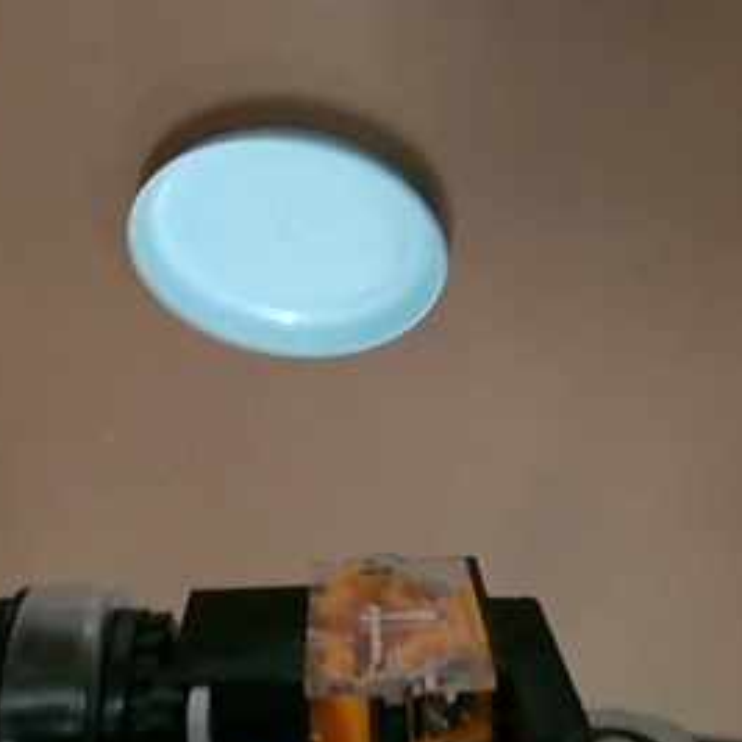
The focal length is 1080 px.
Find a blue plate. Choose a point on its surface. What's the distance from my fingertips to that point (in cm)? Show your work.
Where the fingertips would meet: pixel (249, 637), depth ~ 16.4 cm
Blue plate: pixel (287, 243), depth ~ 65.4 cm
Ahead = object depth - fingertip depth = 65.4 - 16.4 = 49.0 cm
Right of the fingertips ~ -0.9 cm
Down from the fingertips ~ -6.2 cm
Total distance = sqrt(ahead**2 + right**2 + down**2) = sqrt(49.0**2 + (-0.9)**2 + (-6.2)**2) = 49.4 cm
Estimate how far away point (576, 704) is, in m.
0.124
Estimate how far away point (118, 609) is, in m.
0.146
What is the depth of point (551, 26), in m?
0.519
